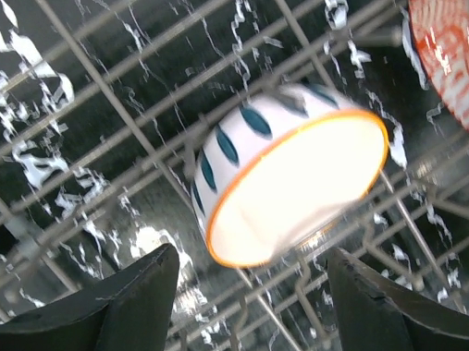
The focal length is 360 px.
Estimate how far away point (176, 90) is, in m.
0.235
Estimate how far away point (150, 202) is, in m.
0.248
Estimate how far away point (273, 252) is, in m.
0.233
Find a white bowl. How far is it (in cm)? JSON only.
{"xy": [281, 166], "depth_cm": 19.9}
